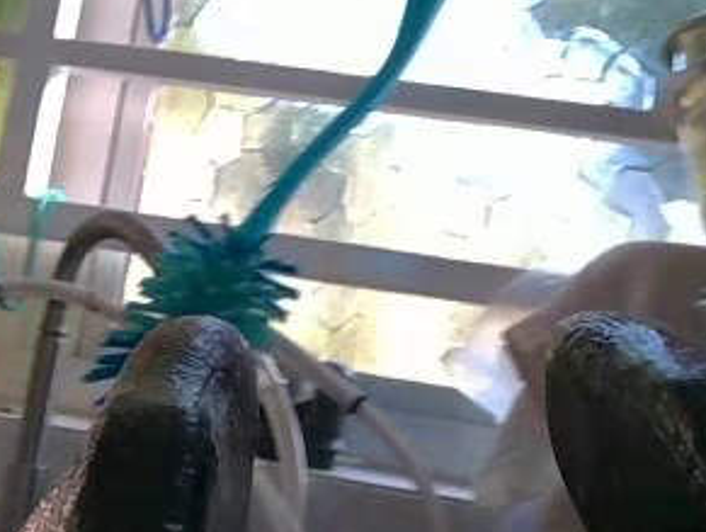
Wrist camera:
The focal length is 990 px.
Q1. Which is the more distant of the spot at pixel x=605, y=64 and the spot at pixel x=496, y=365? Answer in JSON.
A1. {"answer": "spot at pixel x=605, y=64"}

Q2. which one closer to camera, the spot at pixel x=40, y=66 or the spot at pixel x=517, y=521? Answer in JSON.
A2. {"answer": "spot at pixel x=517, y=521"}

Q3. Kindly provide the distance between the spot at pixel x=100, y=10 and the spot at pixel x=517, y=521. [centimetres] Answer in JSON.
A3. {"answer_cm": 41.6}

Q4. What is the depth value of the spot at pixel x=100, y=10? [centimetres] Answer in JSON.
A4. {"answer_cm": 63.5}

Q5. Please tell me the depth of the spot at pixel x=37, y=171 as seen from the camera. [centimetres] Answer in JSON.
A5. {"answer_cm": 58.6}

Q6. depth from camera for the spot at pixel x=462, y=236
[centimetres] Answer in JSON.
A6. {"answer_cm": 62.9}

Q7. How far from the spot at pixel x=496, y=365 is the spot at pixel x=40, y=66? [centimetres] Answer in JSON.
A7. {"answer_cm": 33.1}

